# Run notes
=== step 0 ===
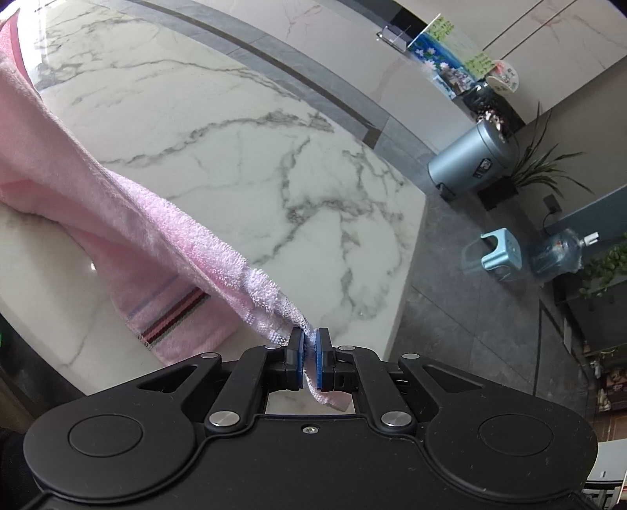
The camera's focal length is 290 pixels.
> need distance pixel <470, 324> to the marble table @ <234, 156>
42.7 inches
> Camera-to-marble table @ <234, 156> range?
14.7 inches
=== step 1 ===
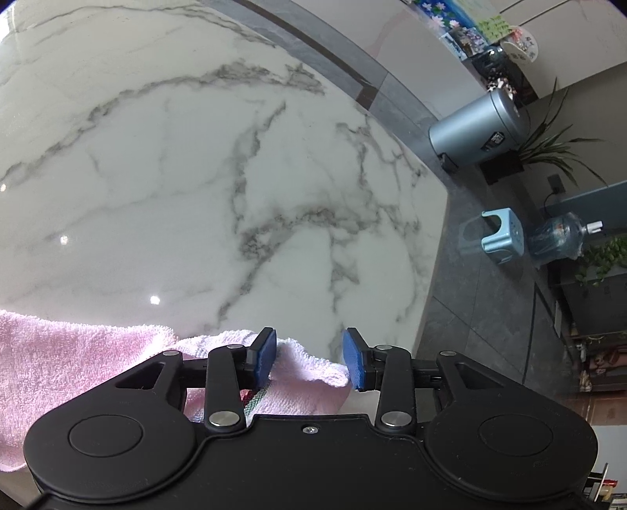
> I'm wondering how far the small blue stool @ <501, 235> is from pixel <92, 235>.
50.3 inches
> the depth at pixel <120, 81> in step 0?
12.3 inches
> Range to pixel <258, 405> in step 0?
2.7 inches
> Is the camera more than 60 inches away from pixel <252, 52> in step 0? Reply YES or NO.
NO
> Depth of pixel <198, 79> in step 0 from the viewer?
15.0 inches
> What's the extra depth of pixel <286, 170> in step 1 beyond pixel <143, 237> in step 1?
2.7 inches
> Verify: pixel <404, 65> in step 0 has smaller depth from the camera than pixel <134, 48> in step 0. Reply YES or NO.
NO
